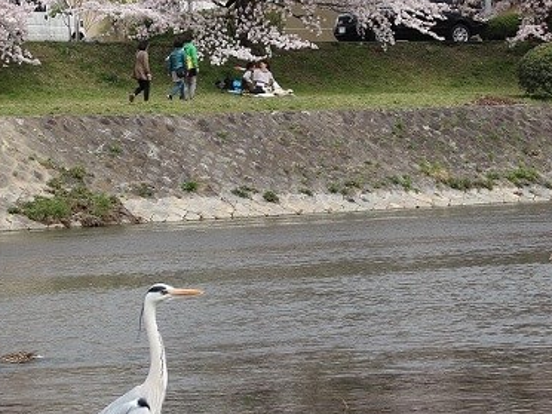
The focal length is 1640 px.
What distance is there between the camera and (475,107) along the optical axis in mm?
42853

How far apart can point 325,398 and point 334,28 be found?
48066mm

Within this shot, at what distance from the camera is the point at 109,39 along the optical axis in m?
59.0

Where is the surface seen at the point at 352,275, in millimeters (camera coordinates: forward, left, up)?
(22763, -1058, -945)

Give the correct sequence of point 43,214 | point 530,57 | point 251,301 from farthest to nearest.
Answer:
point 530,57 > point 43,214 > point 251,301

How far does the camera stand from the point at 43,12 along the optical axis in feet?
190

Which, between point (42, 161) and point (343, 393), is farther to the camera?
point (42, 161)

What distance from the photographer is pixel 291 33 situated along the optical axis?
6132cm

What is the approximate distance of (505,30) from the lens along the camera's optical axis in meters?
61.4

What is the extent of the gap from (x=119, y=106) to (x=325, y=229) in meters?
10.5

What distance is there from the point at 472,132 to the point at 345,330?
2405 centimetres

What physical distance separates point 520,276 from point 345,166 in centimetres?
1574

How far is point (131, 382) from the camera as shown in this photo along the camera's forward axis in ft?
48.1

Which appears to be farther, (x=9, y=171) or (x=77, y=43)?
(x=77, y=43)

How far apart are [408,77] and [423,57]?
8.30 feet

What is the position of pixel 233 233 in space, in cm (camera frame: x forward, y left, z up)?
(3023, 78, -49)

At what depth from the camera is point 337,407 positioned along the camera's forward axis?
1345 centimetres

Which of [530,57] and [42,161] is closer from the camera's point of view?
[42,161]

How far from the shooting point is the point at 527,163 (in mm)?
40332

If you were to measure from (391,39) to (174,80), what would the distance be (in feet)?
38.3

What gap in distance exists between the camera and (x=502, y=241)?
27712mm

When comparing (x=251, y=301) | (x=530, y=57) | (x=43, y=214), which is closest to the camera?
(x=251, y=301)

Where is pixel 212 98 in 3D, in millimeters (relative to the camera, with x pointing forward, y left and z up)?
(45238, 1746, 2999)
